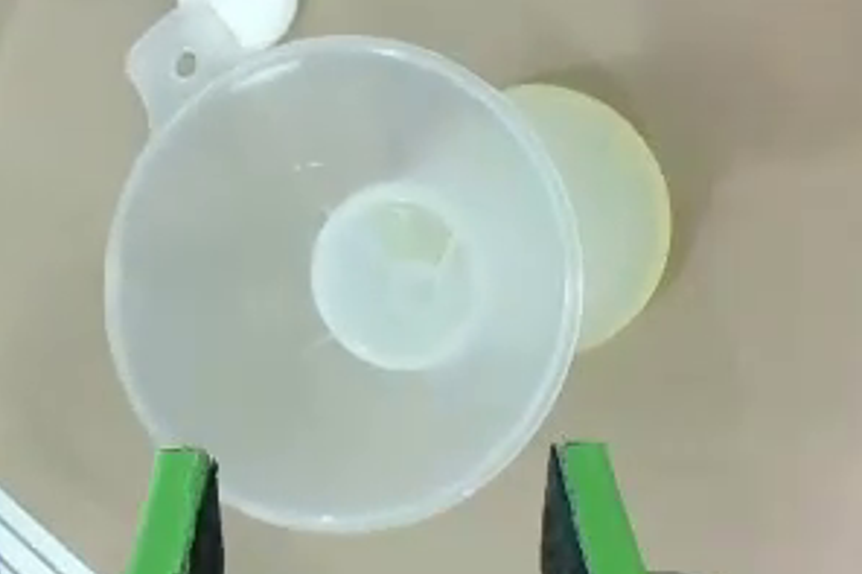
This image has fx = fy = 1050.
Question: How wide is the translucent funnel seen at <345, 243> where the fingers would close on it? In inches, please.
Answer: About 3.9 in.

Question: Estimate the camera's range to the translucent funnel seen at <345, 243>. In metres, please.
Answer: About 0.259 m.

